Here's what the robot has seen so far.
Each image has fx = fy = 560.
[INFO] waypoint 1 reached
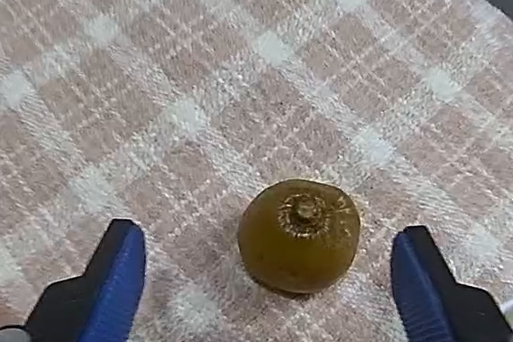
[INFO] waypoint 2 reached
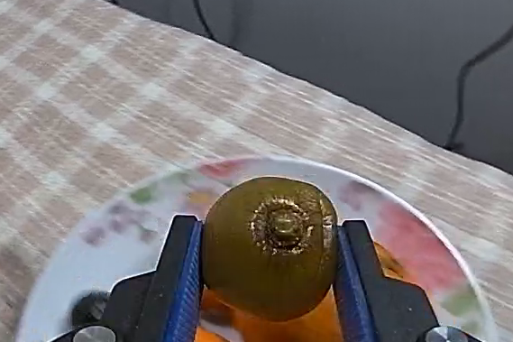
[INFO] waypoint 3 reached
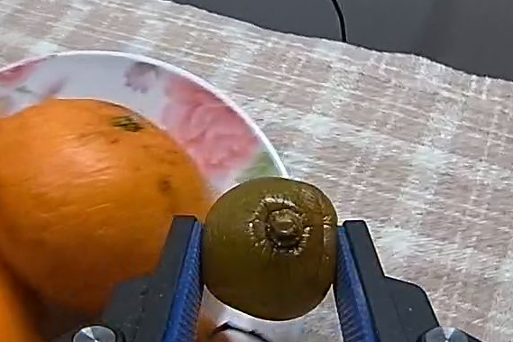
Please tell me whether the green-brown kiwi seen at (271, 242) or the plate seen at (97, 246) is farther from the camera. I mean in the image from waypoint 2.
Looks like the plate.
